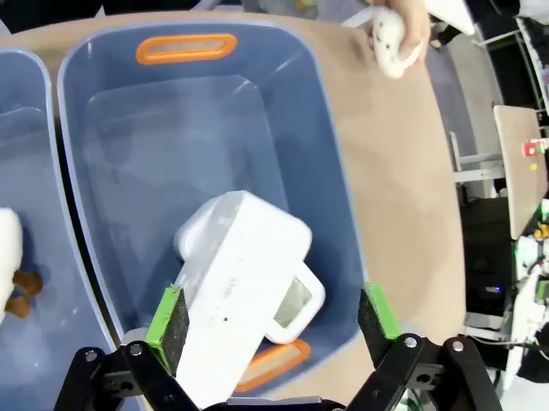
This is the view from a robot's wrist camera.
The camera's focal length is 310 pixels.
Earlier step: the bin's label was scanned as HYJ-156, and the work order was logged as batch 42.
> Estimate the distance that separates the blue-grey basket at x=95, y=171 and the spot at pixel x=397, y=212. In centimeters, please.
Approx. 38.5 cm.
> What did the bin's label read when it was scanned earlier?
The bin's label read HYJ-156.
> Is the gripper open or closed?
Open
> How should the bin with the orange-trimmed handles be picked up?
Hold it by the handles at both ends and keep it level so that nothing inside slides around.
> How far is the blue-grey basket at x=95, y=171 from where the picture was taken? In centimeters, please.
Approx. 22.8 cm.
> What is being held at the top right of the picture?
A small white plush toy
